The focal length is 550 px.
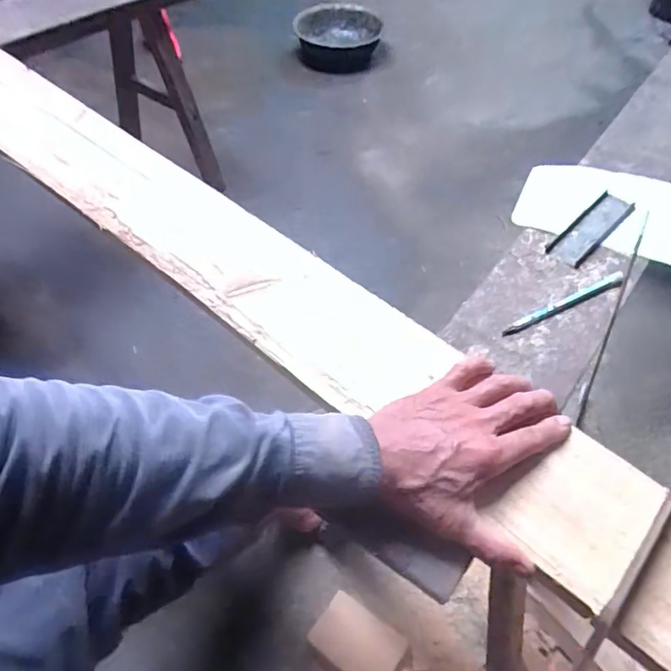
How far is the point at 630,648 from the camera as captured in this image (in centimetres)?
36.0

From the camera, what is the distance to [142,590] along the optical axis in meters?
0.513

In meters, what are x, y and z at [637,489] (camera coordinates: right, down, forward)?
(0.230, 0.118, 0.420)

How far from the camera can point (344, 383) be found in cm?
46.9

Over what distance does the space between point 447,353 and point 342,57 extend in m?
1.781

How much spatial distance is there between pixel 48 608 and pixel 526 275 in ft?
1.757

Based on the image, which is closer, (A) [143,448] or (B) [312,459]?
(A) [143,448]

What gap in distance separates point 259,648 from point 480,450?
1.894 ft

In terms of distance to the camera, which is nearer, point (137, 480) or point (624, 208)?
point (137, 480)

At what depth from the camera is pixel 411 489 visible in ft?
1.278

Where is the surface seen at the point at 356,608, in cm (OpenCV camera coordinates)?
(3.0, 39.0, 78.6)

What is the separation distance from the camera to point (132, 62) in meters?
1.339

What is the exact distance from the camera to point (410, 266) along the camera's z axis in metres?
1.310

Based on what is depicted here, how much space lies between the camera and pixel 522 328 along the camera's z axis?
542mm

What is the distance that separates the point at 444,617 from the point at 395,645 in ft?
0.308

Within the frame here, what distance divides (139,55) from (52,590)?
1.248 metres

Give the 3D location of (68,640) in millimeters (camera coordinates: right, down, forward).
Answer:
(-205, 233, 422)

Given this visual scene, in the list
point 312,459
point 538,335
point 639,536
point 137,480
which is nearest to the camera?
point 137,480

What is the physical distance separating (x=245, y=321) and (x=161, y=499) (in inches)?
8.69

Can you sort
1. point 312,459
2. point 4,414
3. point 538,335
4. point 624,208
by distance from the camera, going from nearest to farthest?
1. point 4,414
2. point 312,459
3. point 538,335
4. point 624,208

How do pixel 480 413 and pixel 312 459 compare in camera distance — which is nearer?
pixel 312 459

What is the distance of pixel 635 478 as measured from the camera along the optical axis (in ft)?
1.401

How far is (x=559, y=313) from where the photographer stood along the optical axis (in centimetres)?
55.3
